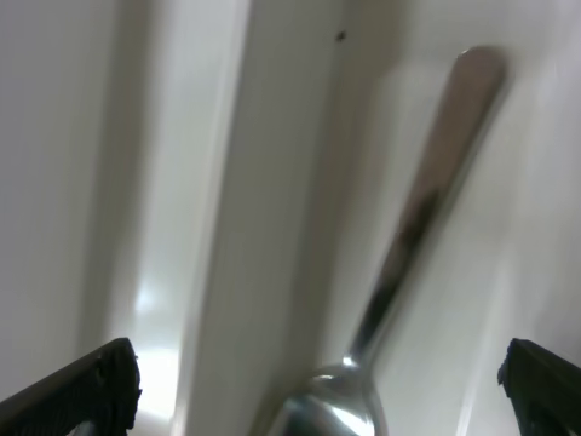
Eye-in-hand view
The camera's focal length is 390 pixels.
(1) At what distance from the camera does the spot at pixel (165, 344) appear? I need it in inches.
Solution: 7.1 inches or so.
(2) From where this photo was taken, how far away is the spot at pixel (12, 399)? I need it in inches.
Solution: Its depth is about 2.7 inches.
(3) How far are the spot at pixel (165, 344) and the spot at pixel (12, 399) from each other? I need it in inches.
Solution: The distance is about 4.6 inches.
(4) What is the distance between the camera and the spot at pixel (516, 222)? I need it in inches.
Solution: That's 5.3 inches.
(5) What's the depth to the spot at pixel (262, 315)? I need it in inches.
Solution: Approximately 5.9 inches.
